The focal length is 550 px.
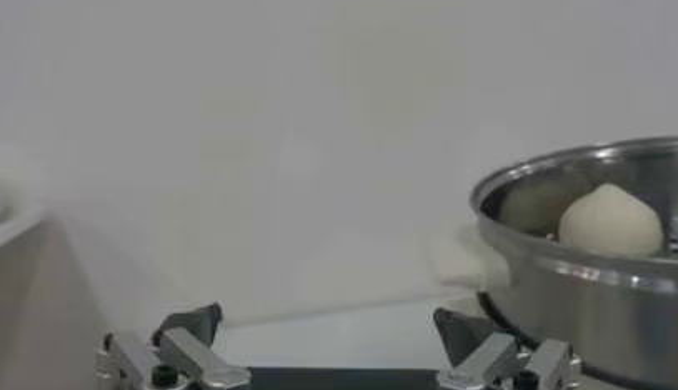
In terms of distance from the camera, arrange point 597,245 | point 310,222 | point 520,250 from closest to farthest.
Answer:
point 520,250 < point 597,245 < point 310,222

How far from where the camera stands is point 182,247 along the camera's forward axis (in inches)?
27.71

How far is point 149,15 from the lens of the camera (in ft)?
2.085

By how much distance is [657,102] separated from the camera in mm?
685

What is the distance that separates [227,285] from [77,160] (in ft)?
0.816

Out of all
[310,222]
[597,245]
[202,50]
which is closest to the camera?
[597,245]

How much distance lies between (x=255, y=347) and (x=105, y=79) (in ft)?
1.230

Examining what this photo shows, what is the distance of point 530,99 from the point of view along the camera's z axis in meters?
0.678

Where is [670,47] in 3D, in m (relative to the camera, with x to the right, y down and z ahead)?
(0.396, -0.176, 0.669)

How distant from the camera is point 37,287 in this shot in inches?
27.86

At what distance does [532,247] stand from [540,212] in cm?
16.9

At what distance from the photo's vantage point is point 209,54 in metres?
0.649

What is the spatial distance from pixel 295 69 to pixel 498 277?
16.02 inches

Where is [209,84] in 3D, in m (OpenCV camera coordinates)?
(-0.159, -0.135, 0.657)

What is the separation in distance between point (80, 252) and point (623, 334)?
639 millimetres

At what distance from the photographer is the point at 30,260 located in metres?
0.698

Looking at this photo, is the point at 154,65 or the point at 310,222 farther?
the point at 310,222

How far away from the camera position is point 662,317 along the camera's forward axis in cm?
26.1

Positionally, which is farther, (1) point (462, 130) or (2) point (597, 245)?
(1) point (462, 130)

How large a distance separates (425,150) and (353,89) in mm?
118

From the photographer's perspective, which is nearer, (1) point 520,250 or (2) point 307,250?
(1) point 520,250

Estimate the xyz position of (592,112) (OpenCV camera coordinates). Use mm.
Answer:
(309, -101, 685)

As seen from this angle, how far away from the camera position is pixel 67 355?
2.409 ft
